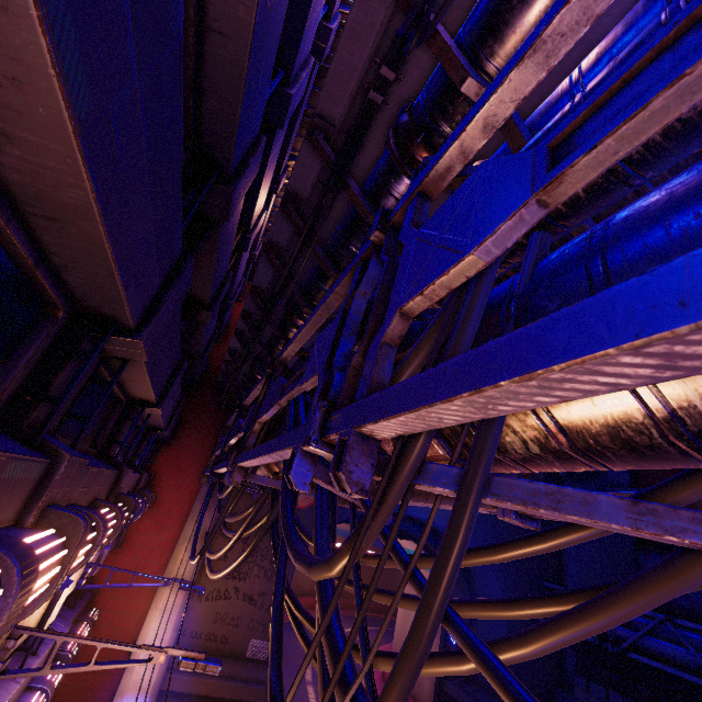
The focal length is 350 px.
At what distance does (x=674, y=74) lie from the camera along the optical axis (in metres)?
1.15

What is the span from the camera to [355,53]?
415 cm

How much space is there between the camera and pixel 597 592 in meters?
2.03

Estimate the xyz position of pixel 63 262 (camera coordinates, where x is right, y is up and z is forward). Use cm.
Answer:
(-259, 79, 315)

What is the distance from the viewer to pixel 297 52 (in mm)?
6633

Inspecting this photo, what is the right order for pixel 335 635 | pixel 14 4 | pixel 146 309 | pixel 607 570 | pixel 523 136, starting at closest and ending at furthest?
pixel 14 4
pixel 335 635
pixel 523 136
pixel 146 309
pixel 607 570

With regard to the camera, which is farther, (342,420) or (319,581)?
(319,581)

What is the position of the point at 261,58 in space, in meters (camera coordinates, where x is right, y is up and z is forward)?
(-1.18, 3.86, 4.64)

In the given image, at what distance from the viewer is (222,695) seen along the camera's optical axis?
13461 mm

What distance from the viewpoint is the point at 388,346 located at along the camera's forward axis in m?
2.37

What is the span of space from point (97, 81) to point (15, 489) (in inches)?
139

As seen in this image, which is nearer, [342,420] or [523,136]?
[342,420]

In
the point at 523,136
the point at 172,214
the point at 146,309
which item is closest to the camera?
the point at 523,136

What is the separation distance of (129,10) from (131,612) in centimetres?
2044

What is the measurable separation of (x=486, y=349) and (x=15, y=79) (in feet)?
8.32

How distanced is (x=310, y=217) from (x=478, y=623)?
2637cm

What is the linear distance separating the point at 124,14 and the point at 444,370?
2.58 meters

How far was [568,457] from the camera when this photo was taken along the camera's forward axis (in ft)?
6.41

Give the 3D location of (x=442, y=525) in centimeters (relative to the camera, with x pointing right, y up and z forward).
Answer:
(533, -1019, 2044)

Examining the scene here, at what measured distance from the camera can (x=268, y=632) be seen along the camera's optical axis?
15.3 meters

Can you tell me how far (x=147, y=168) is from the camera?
296 centimetres

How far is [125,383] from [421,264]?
23.0 ft

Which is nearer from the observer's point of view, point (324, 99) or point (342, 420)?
point (342, 420)
